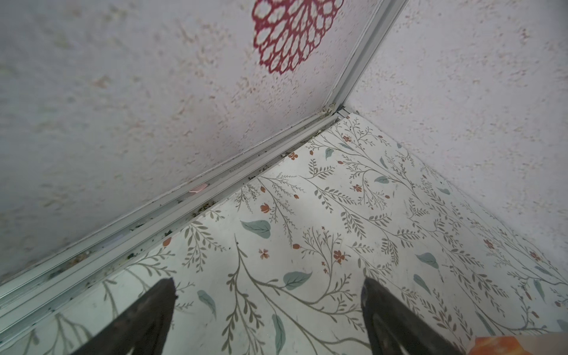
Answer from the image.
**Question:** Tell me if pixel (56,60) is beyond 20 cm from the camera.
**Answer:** nope

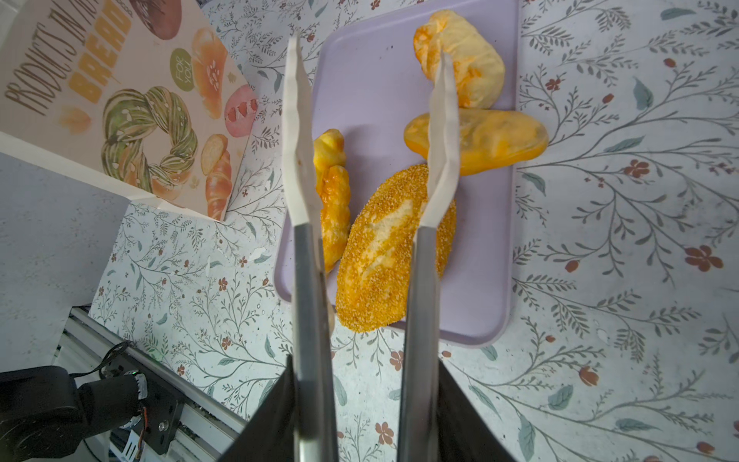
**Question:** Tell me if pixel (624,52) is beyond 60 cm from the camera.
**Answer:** nope

